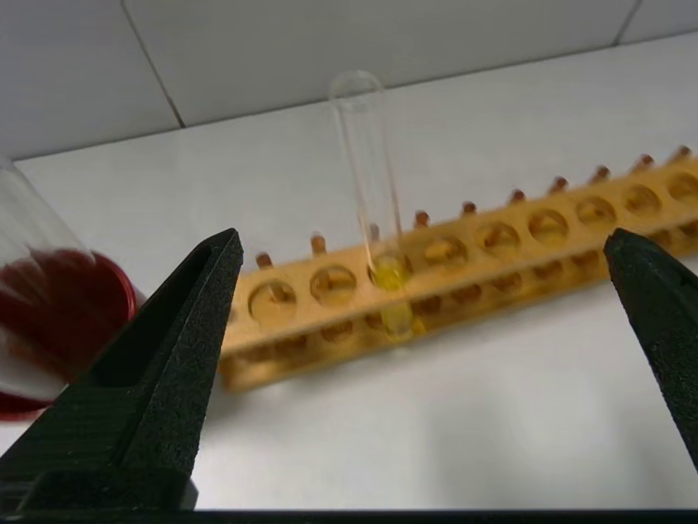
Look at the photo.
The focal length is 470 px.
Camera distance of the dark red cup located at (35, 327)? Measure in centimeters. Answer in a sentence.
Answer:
The distance from the camera to the dark red cup located at (35, 327) is 25.5 cm.
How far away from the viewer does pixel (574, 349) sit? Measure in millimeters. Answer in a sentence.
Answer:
Looking through the camera, pixel (574, 349) is about 297 mm away.
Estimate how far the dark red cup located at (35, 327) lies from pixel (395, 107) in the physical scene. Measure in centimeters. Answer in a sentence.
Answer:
A string stretched from pixel (395, 107) to the dark red cup located at (35, 327) would measure 29.5 cm.
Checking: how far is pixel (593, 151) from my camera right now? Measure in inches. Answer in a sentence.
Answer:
Seen from the camera, pixel (593, 151) lies at a depth of 14.5 in.
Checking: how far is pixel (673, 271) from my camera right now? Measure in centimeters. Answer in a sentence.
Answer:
The camera sees pixel (673, 271) at a depth of 9.1 cm.
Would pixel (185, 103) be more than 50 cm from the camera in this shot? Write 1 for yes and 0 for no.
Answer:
0
